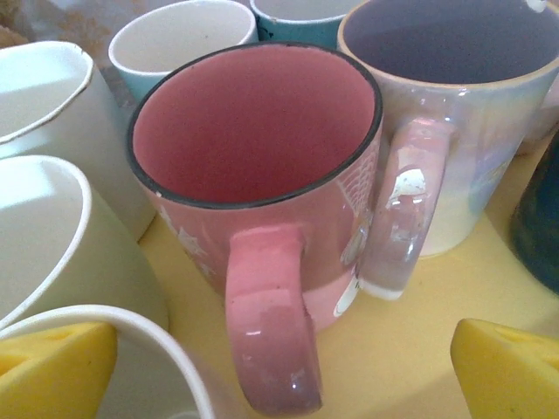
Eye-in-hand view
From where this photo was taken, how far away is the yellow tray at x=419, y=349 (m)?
~0.170 metres

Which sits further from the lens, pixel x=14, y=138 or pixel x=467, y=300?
pixel x=467, y=300

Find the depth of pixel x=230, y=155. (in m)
~0.159 metres

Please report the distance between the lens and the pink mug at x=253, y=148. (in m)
~0.161 metres

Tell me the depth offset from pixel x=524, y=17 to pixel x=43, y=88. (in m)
~0.049 metres

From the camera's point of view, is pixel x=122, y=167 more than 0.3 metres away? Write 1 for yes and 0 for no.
0

